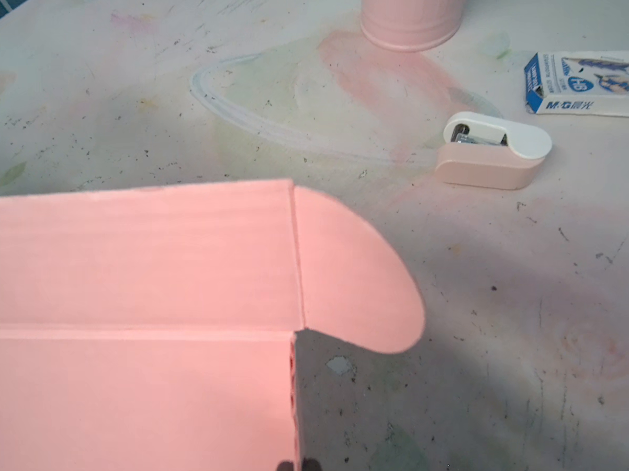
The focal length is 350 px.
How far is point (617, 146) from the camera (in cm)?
25.5
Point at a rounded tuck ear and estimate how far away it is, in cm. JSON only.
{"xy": [354, 275], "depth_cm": 8.5}
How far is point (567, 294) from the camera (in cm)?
21.6
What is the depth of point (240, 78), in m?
0.336
